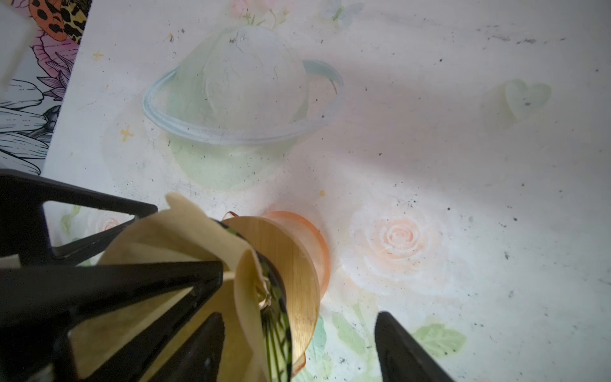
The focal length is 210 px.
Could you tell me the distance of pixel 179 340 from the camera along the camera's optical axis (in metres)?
0.111

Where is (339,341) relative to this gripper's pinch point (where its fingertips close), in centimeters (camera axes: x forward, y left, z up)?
(12.8, -4.2, -8.5)

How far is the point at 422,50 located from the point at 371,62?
4.9 cm

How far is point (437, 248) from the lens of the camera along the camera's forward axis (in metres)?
0.203

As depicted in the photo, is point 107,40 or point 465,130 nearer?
point 465,130

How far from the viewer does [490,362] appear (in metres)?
0.189

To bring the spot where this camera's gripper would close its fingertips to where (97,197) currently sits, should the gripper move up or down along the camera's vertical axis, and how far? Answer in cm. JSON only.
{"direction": "up", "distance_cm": 5.4}

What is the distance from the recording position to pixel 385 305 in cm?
21.2

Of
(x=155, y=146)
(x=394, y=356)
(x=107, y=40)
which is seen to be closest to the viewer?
(x=394, y=356)

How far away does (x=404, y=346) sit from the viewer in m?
0.069

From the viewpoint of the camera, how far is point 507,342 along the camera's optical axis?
0.186 meters

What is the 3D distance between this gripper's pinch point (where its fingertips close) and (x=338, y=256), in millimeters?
138

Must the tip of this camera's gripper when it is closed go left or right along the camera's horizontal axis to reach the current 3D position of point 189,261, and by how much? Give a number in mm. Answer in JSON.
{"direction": "left", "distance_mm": 55}

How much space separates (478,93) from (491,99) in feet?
0.041

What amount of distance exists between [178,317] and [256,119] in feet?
0.698

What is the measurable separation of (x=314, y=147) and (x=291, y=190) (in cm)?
5.1

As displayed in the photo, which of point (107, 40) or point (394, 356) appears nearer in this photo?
point (394, 356)

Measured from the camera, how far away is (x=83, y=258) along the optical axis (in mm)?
148

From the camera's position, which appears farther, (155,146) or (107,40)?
(107,40)

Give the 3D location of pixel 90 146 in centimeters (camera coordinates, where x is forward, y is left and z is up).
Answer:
(32.8, 32.1, 8.0)

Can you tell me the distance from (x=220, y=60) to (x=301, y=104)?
127 mm

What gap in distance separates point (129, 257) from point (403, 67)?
26.7 centimetres

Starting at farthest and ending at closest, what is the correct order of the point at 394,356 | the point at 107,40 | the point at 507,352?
the point at 107,40 → the point at 507,352 → the point at 394,356

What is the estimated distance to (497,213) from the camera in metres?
0.192

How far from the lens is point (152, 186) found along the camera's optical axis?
0.961 feet

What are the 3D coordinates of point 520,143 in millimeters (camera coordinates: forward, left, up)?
(190, -197, 49)

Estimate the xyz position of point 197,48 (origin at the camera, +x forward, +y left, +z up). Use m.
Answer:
(0.284, 0.135, 0.191)
